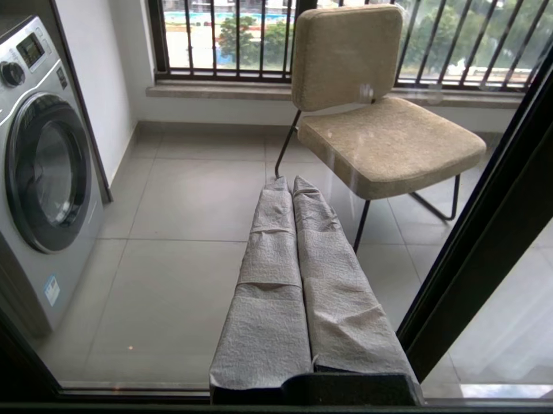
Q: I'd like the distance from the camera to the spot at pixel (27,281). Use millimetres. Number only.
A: 967
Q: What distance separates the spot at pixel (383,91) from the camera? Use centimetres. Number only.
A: 173
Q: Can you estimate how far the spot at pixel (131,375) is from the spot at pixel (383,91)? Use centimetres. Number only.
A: 153
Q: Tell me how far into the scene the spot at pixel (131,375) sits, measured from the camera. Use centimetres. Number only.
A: 110
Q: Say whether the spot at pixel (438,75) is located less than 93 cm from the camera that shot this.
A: No.
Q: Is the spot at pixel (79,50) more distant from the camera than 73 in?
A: No.
